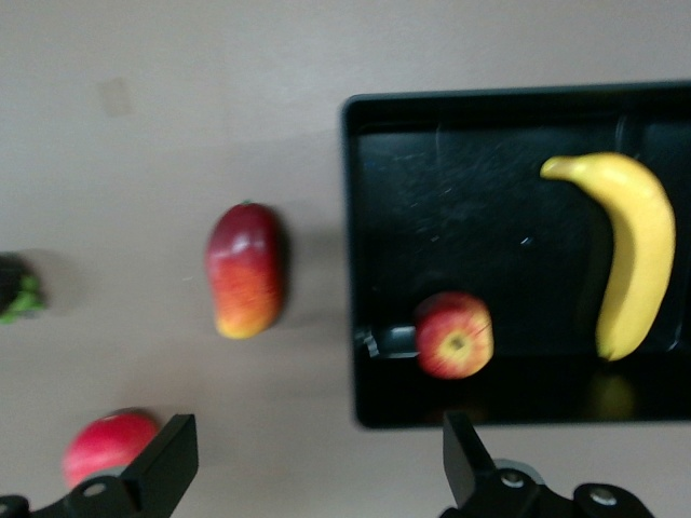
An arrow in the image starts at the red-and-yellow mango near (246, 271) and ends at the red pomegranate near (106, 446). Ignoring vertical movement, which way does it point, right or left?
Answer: Left.
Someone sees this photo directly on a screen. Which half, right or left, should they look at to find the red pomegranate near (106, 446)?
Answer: Left.
